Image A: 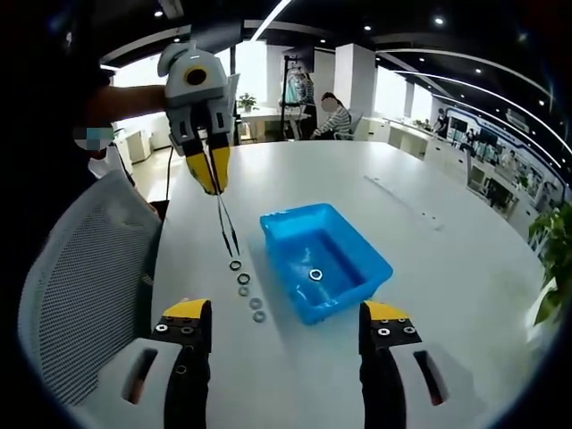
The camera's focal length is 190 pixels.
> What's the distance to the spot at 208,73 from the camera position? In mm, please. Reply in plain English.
Estimated at 149 mm.
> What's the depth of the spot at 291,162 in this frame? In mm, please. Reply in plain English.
I'd estimate 629 mm.
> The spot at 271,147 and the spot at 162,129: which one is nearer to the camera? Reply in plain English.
The spot at 271,147 is closer.
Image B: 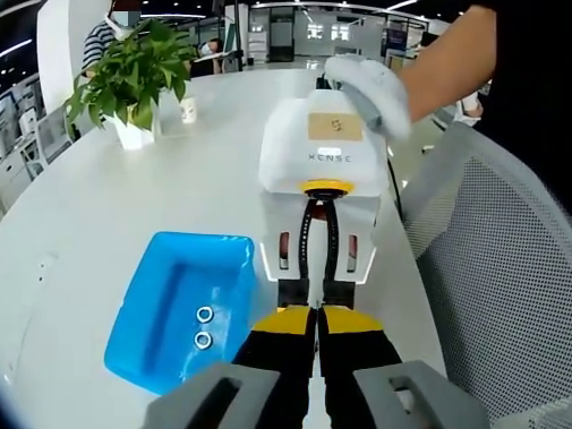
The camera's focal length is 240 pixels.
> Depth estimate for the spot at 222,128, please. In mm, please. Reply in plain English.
Estimated at 606 mm.
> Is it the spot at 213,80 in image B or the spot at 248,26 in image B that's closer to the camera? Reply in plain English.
The spot at 213,80 in image B is closer.
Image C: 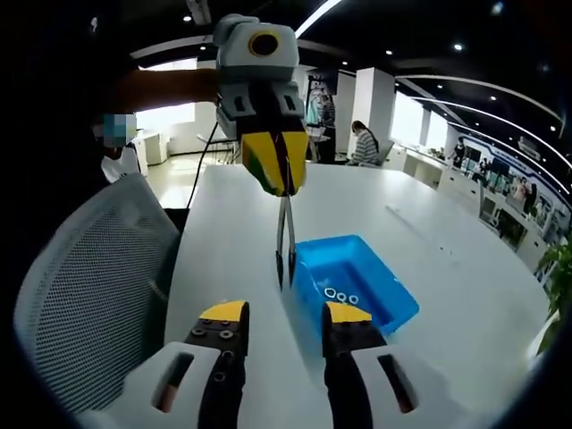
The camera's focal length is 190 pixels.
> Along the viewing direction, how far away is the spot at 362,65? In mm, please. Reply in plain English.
It's 3116 mm away.
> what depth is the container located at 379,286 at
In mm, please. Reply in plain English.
Looks like 243 mm.
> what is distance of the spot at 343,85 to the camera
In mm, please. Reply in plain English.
The camera is 3573 mm from the spot at 343,85.
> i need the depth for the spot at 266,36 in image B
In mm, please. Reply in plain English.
The spot at 266,36 in image B sits about 4648 mm away.
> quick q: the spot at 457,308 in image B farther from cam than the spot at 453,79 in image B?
yes
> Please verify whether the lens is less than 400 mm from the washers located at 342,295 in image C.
yes
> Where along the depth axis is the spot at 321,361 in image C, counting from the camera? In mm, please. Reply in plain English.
About 168 mm.
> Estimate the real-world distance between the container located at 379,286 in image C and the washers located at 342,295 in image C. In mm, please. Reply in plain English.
60 mm
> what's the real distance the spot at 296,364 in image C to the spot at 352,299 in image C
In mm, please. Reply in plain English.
~127 mm
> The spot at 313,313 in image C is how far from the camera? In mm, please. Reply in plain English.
215 mm.
